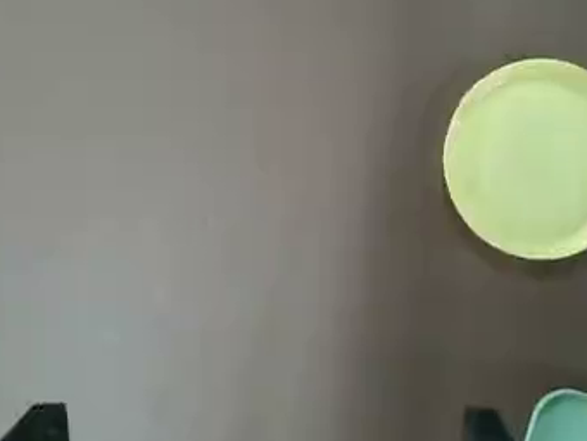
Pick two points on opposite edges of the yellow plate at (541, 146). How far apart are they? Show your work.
Physical size ≈ 18.5 cm
Opposite edges: (542, 59), (542, 258)
Size in the image = 258 − 59 = 199 px
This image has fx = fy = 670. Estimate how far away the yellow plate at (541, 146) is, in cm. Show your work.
Depth = focal length × physical size ÷ size in the image = 670 × 18.5 ÷ 199 = 62.3 cm
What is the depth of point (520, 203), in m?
0.630
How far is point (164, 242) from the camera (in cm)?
61.7
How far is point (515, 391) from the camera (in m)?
0.629
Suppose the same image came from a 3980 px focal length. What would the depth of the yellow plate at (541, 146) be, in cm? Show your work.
Depth = focal length × physical size ÷ size in the image = 3980 × 18.5 ÷ 199 = 370.0 cm
